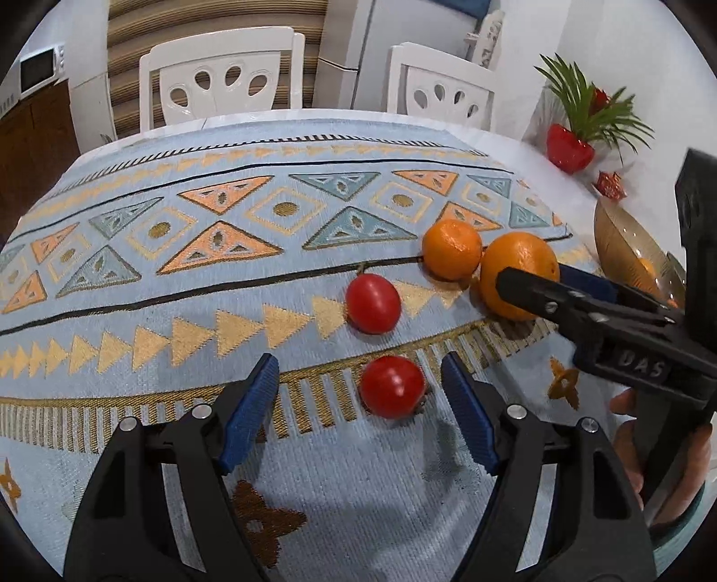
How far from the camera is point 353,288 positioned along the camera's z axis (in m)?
0.138

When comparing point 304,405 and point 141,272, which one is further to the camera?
point 141,272

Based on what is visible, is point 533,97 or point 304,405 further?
point 533,97

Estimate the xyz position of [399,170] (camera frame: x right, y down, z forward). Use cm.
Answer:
(4.1, -11.7, 25.9)

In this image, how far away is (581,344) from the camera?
70 mm

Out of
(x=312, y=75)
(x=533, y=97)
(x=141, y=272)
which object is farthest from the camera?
(x=312, y=75)

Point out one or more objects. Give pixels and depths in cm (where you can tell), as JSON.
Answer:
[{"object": "red plant pot", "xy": [569, 148], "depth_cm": 49.7}, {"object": "patterned cloth", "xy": [188, 251], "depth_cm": 15.7}, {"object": "amber bowl", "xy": [628, 242]}]

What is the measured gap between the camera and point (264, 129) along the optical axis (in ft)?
1.000

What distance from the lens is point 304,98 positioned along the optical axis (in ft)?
4.426

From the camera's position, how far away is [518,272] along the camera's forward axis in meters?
0.121

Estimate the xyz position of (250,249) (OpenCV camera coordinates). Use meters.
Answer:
(-0.069, -0.024, 0.168)

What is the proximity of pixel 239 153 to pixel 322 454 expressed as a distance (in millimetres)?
264

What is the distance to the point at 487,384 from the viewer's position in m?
0.088

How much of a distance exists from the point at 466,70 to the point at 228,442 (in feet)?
2.677

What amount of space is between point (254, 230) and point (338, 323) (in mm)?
89

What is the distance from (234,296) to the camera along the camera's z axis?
0.475 feet

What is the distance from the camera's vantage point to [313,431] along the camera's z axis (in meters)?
0.110

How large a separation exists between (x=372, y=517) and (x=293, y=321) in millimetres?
105
